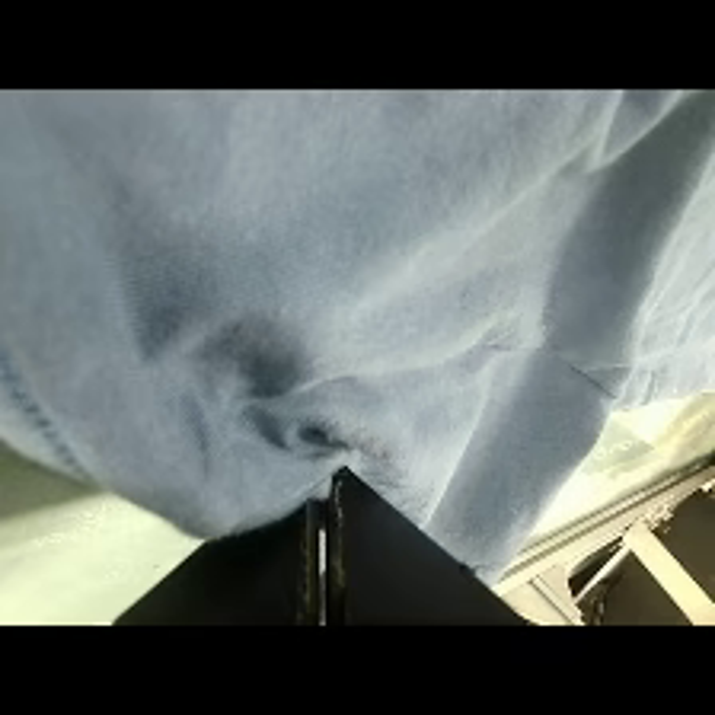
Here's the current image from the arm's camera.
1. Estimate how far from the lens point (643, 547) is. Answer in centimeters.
Around 64.2 cm.
